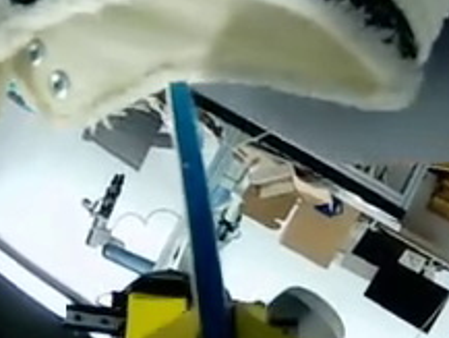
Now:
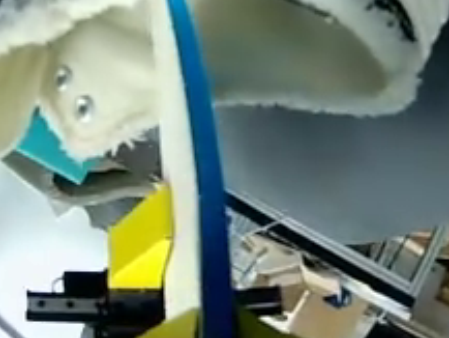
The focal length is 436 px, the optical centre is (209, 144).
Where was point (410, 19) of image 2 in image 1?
[411, 28]
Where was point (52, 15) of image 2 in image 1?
[9, 33]
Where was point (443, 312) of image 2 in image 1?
[434, 221]
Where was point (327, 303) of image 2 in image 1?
[319, 212]
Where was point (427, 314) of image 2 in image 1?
[418, 222]
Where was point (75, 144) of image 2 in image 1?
[55, 121]
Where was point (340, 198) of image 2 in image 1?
[330, 127]
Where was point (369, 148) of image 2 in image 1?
hidden
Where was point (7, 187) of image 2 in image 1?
out of view
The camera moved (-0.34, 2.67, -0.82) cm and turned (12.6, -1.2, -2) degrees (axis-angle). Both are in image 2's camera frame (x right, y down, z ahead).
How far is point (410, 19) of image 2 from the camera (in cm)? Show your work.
Same point in image 1: (411, 28)
Lens distortion: too large to triangulate
Estimated depth ≈ 9.6 cm
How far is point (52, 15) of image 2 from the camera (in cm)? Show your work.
Same point in image 1: (9, 33)
Lens distortion: too large to triangulate
Estimated depth ≈ 10.6 cm
